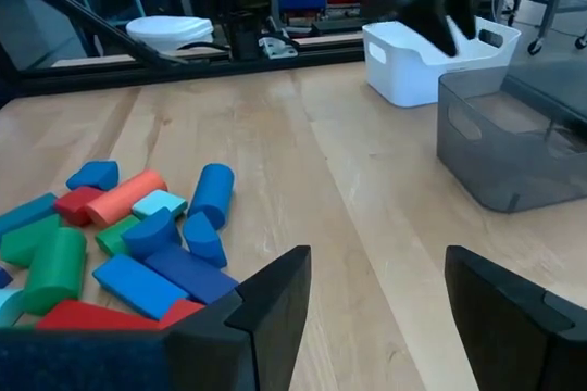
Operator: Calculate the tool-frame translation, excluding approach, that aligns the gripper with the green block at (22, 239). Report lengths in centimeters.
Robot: Move 25.9 centimeters left and 6.9 centimeters down.
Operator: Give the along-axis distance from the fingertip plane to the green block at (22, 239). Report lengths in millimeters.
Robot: Roughly 144 millimeters ahead of the tips.
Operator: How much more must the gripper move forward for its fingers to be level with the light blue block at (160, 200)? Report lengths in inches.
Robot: Something like 7.5 inches.
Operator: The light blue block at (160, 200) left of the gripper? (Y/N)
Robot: Y
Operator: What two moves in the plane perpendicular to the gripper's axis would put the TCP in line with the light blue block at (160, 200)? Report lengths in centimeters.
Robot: Shift 17.2 centimeters left and 5.5 centimeters down.
